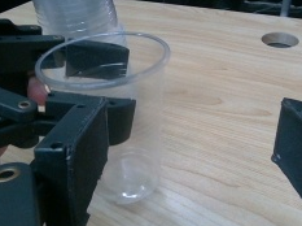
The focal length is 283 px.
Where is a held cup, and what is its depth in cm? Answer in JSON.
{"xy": [145, 121], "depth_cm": 16.0}
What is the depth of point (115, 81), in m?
0.135
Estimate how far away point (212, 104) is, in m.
0.294
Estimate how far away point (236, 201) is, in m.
0.203
